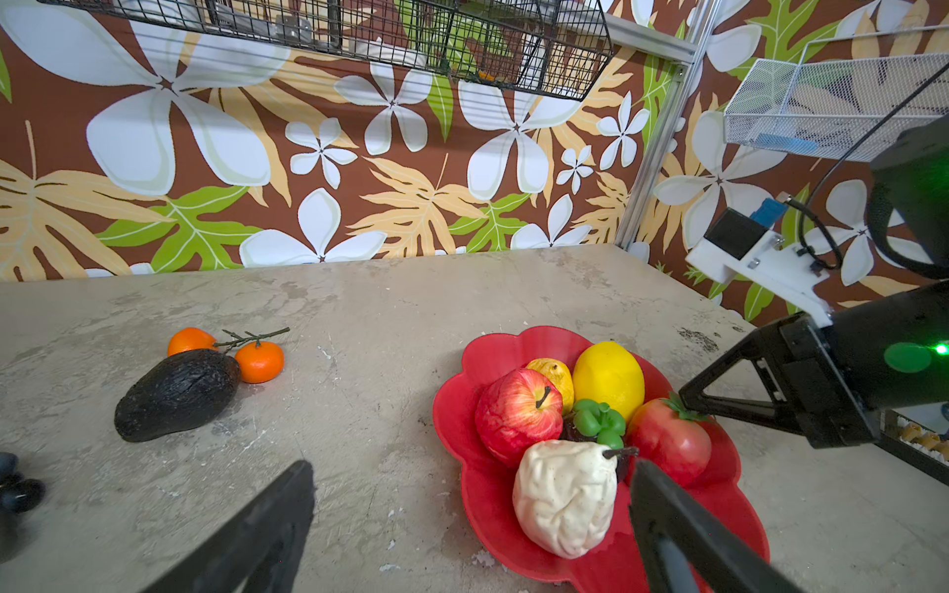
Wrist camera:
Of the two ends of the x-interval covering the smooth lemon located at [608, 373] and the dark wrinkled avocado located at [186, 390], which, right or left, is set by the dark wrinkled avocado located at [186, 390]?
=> left
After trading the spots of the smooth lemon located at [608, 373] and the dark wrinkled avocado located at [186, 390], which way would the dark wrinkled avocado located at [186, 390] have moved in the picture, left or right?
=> right
